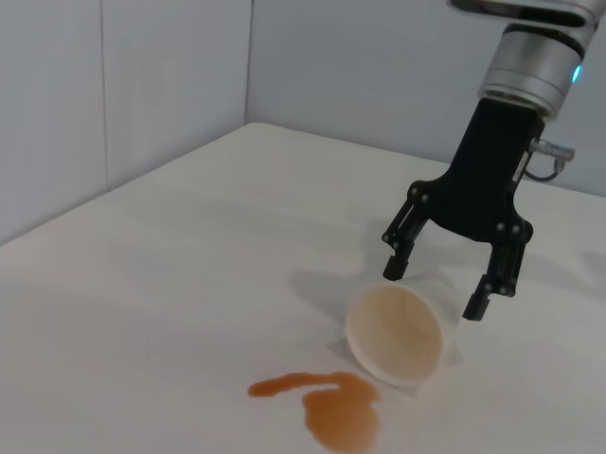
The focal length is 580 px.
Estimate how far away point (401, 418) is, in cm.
37.5
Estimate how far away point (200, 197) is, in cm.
65.1
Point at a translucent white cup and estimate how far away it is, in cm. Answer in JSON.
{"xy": [401, 323], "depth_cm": 42.0}
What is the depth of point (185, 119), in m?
0.762
